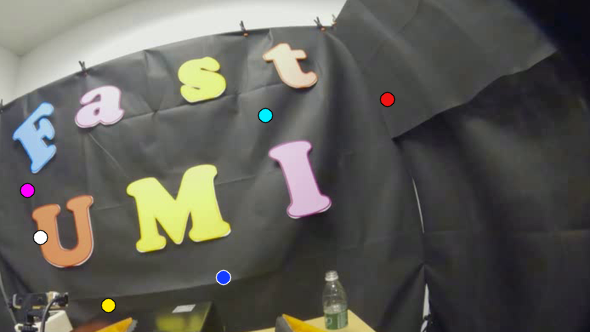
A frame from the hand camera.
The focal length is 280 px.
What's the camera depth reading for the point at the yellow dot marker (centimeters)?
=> 70.7
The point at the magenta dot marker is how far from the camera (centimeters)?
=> 75.3
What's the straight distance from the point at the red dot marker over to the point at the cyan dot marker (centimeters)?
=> 53.8
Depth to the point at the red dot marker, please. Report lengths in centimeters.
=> 113.2
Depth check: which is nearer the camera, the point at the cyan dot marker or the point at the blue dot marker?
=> point at the blue dot marker
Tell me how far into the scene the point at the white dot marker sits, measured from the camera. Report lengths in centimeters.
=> 71.1
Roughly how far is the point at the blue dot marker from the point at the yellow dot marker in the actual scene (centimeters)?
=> 46.7
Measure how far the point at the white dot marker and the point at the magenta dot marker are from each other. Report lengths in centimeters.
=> 26.0
